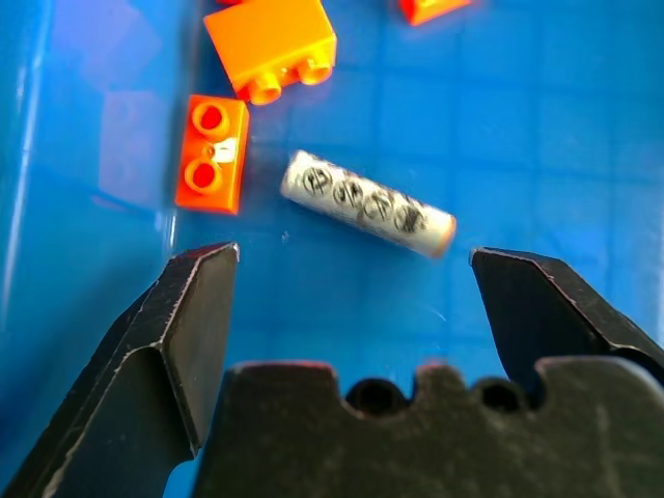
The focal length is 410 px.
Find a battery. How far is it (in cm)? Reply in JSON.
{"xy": [314, 182], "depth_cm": 11.7}
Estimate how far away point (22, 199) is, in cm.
6.8
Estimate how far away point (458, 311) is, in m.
0.129
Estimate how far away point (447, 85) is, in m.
0.134
